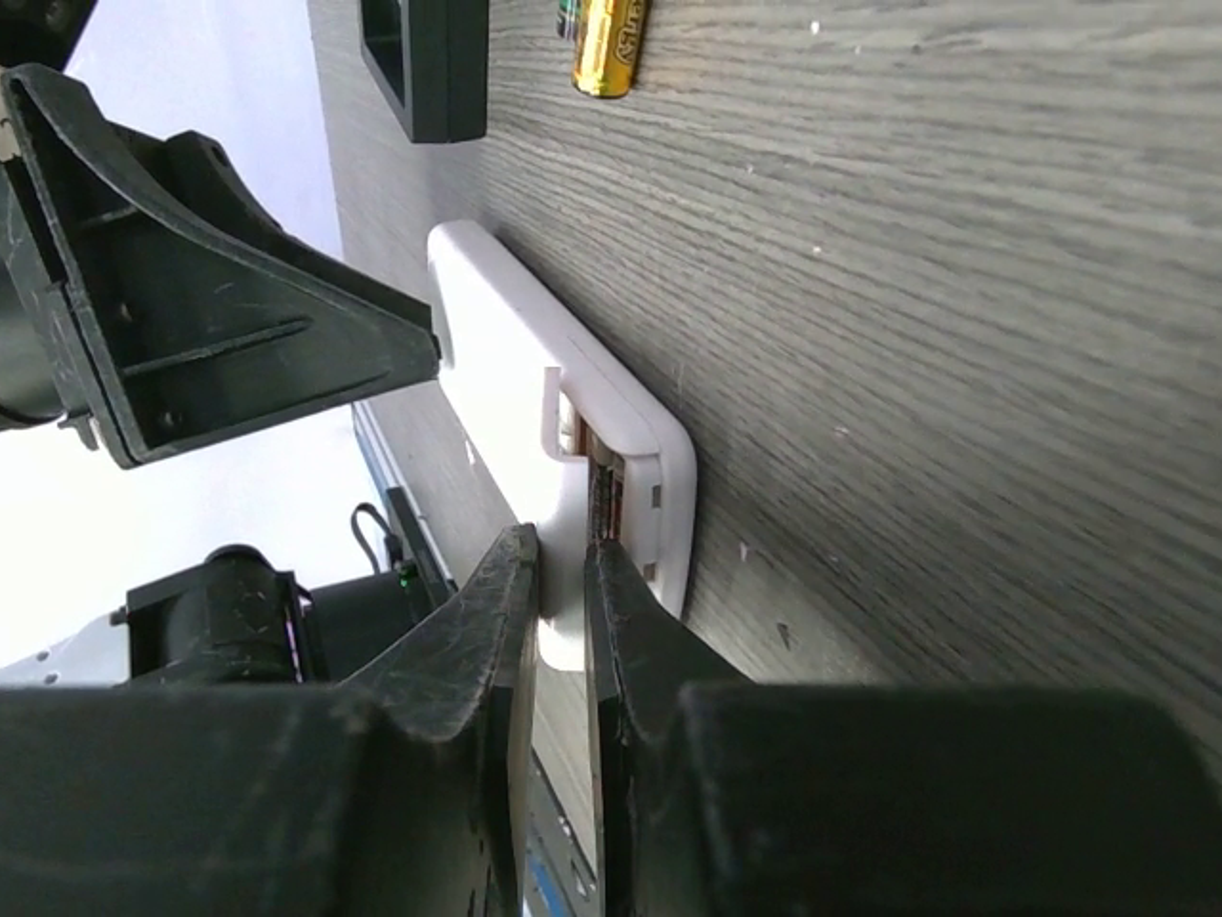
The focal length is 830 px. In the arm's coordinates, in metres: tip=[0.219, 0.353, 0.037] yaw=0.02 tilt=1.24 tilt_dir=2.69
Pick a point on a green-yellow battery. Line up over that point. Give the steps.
Green-yellow battery: at (617, 52)
Where the gripper would land: (681, 531)
Error right in the image ≈ -0.013 m
Error up in the image ≈ 0.082 m
Image right, in the arm's axes = (cos(yaw), sin(yaw)) = (cos(0.02), sin(0.02)) = (1.000, 0.020)
Image up, in the arm's axes = (-sin(yaw), cos(yaw)) = (-0.020, 1.000)
Move = error right * image right + error up * image up = -0.013 * (1.000, 0.020) + 0.082 * (-0.020, 1.000) = (-0.015, 0.082) m
Target = tip + move = (0.219, 0.353) + (-0.015, 0.082) = (0.204, 0.435) m
Length of the move = sqrt((-0.015)^2 + 0.082^2) = 0.083 m
Lined up already (within 0.02 m)? 0.083 >= 0.02, so no
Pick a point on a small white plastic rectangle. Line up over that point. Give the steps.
Small white plastic rectangle: at (522, 354)
Where the gripper would land: (681, 531)
Error right in the image ≈ -0.038 m
Error up in the image ≈ 0.026 m
Image right, in the arm's axes = (cos(yaw), sin(yaw)) = (cos(0.02), sin(0.02)) = (1.000, 0.020)
Image up, in the arm's axes = (-sin(yaw), cos(yaw)) = (-0.020, 1.000)
Move = error right * image right + error up * image up = -0.038 * (1.000, 0.020) + 0.026 * (-0.020, 1.000) = (-0.039, 0.025) m
Target = tip + move = (0.219, 0.353) + (-0.039, 0.025) = (0.180, 0.378) m
Length of the move = sqrt((-0.039)^2 + 0.025^2) = 0.046 m
Lined up already (within 0.02 m)? 0.046 >= 0.02, so no
